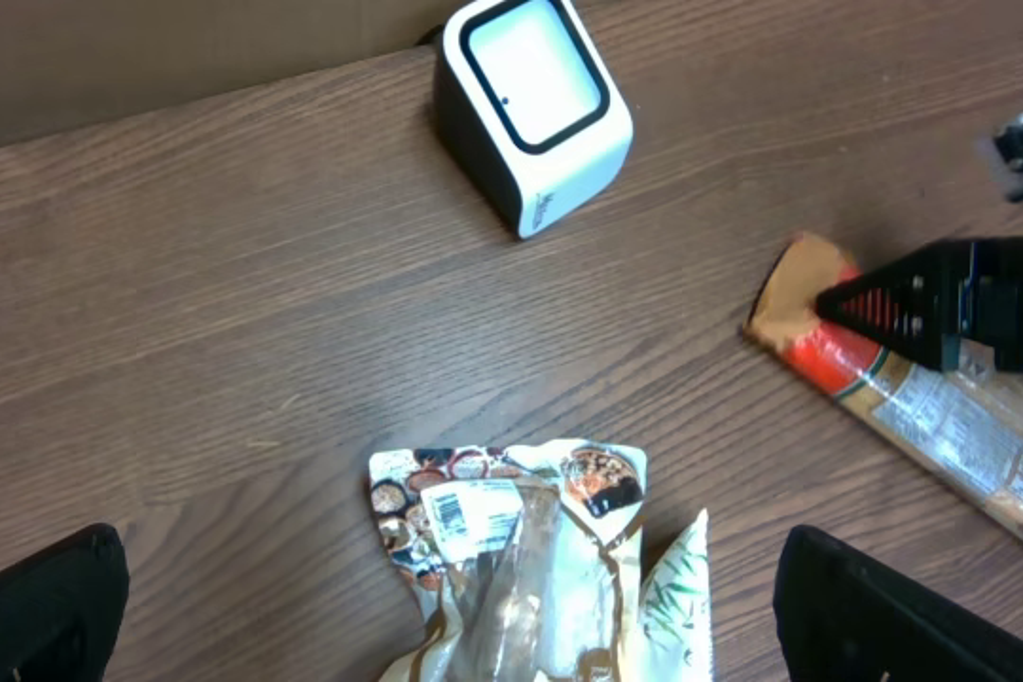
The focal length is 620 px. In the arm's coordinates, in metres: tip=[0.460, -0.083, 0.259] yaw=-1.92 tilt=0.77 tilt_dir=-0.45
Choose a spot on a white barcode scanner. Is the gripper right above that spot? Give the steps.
White barcode scanner: at (535, 122)
Going straight down, the gripper lands at: (392, 546)
Error right in the picture ≈ 0.071 m
Error up in the picture ≈ 0.230 m
Picture right, in the arm's axes = (cos(yaw), sin(yaw)) = (cos(-1.92), sin(-1.92)) = (-0.342, -0.940)
Picture up, in the arm's axes = (-sin(yaw), cos(yaw)) = (0.940, -0.342)
Move = error right * picture right + error up * picture up = 0.071 * (-0.342, -0.940) + 0.230 * (0.940, -0.342) = (0.192, -0.145) m
Target = tip + move = (0.460, -0.083) + (0.192, -0.145) = (0.652, -0.228) m
Distance to move = sqrt(0.192^2 + (-0.145)^2) = 0.241 m
Lined up (within 0.02 m)? 0.241 >= 0.02, so no
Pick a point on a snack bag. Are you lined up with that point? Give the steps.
Snack bag: at (963, 417)
Going straight down, the gripper lands at: (392, 546)
Error right in the picture ≈ 0.343 m
Error up in the picture ≈ 0.075 m
Picture right, in the arm's axes = (cos(yaw), sin(yaw)) = (cos(-1.92), sin(-1.92)) = (-0.342, -0.940)
Picture up, in the arm's axes = (-sin(yaw), cos(yaw)) = (0.940, -0.342)
Move = error right * picture right + error up * picture up = 0.343 * (-0.342, -0.940) + 0.075 * (0.940, -0.342) = (-0.047, -0.348) m
Target = tip + move = (0.460, -0.083) + (-0.047, -0.348) = (0.413, -0.431) m
Distance to move = sqrt((-0.047)^2 + (-0.348)^2) = 0.351 m
Lined up (within 0.02 m)? 0.351 >= 0.02, so no
